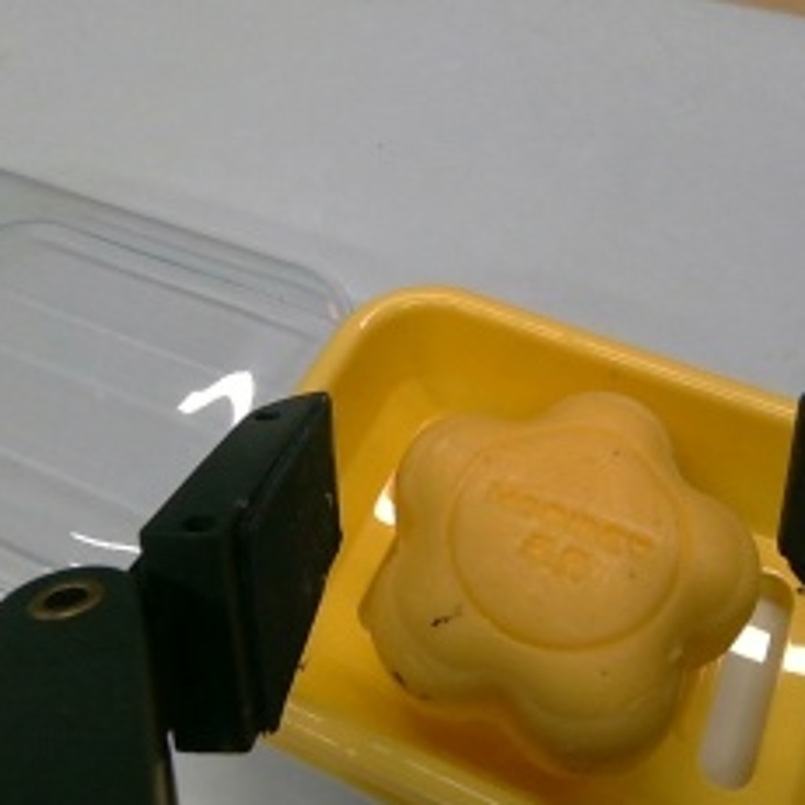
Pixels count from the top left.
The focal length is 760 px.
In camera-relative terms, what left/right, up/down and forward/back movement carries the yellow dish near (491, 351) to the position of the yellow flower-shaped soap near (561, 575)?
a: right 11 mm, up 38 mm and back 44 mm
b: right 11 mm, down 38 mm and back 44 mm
b
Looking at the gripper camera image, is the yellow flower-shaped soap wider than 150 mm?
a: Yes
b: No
b
